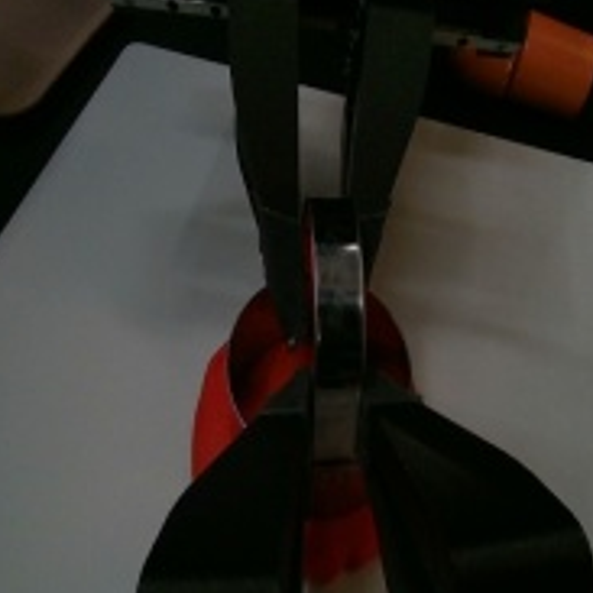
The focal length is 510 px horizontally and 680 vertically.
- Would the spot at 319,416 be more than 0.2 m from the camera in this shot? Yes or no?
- No
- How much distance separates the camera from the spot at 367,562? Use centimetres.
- 14.1 cm
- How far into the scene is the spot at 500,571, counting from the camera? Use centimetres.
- 6.9 cm
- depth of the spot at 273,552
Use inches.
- 3.0 in
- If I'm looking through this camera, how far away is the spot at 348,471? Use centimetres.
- 12.8 cm
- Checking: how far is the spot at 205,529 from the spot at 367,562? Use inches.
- 3.0 in
